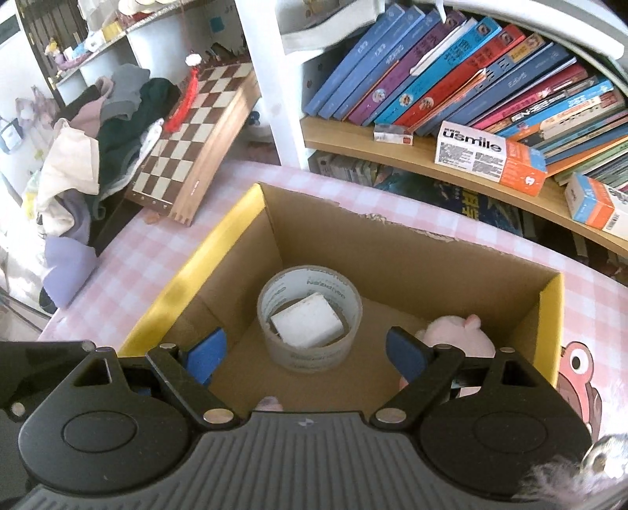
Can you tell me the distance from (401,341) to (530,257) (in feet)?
0.92

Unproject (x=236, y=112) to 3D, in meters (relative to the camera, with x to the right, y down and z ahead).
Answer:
(-0.098, -0.216, 0.380)

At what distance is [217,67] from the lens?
0.41 metres

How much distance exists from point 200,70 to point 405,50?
341 millimetres

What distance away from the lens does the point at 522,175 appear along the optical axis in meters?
0.26

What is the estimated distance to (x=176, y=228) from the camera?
393 mm

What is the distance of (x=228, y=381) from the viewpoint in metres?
0.25

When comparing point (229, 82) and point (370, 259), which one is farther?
point (229, 82)

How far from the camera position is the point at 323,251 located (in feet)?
0.82

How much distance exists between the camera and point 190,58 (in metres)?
0.35

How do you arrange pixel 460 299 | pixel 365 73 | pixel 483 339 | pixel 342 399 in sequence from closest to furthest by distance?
pixel 483 339, pixel 460 299, pixel 342 399, pixel 365 73

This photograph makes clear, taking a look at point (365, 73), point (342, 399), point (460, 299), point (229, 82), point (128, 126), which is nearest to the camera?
point (460, 299)

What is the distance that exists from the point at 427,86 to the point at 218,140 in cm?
29.1

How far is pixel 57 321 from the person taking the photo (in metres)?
0.33

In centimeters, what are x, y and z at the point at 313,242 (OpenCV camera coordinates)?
(0.8, -1.6, 24.4)

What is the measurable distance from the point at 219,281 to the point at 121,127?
41.1cm

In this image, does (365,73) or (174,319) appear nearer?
(174,319)

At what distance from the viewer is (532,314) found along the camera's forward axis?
15.3 centimetres

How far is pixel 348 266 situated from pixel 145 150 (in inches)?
15.13

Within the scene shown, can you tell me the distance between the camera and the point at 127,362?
0.08 metres

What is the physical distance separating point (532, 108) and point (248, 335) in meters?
0.42

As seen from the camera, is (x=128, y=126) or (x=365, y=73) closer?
(x=365, y=73)

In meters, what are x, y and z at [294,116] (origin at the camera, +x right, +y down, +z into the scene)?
(-0.012, -0.197, 0.366)
